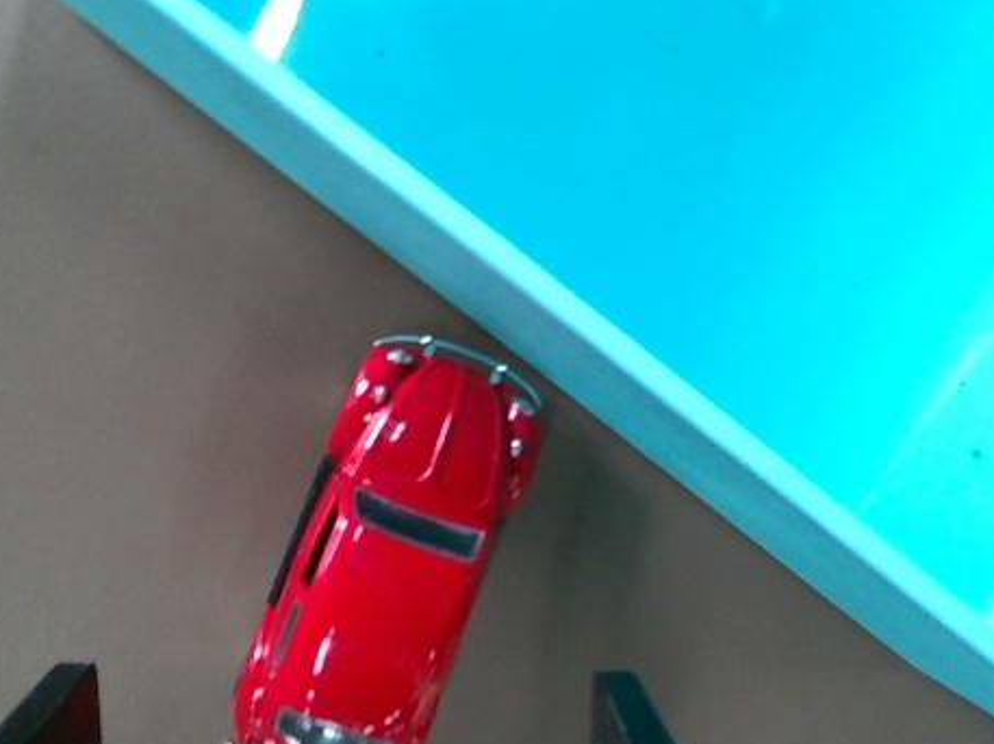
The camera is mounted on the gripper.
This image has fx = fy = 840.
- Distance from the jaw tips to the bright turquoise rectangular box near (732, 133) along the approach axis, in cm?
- 6.5 cm in the pointing direction.
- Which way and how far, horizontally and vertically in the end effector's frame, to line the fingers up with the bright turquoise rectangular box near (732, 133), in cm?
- Move 9.5 cm to the right and 11.7 cm up.
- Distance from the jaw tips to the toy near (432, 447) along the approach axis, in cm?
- 2.0 cm in the pointing direction.
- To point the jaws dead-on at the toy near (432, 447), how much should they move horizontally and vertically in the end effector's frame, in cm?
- In the gripper's own frame, pointing the fingers straight at the toy near (432, 447) calls for a shift of 1.7 cm to the right and 4.3 cm up.
